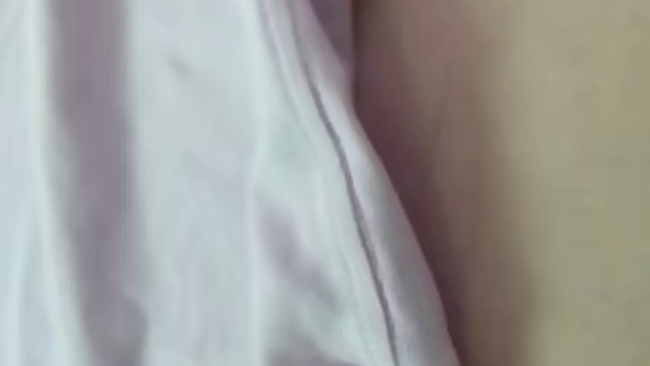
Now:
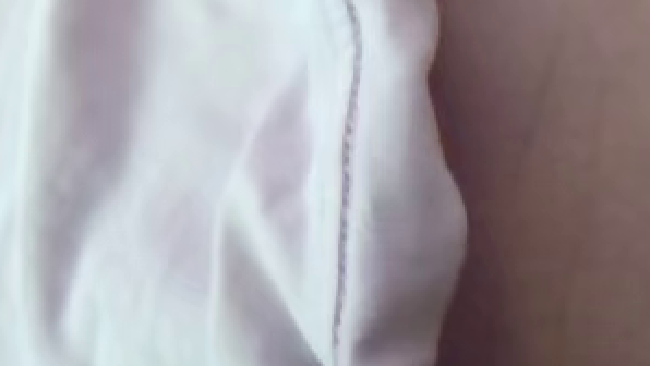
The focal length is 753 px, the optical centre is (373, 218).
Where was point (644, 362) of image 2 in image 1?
[527, 343]
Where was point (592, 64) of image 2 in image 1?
[474, 110]
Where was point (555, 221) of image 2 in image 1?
[452, 236]
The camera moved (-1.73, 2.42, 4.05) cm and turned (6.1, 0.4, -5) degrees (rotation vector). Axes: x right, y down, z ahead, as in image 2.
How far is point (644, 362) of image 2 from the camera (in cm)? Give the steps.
Same point in image 1: (527, 343)
Lens distortion: too large to triangulate
Depth by eye ≈ 12.6 cm
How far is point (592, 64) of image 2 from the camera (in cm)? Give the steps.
Same point in image 1: (474, 110)
Lens distortion: too large to triangulate
Depth by eye ≈ 13.4 cm
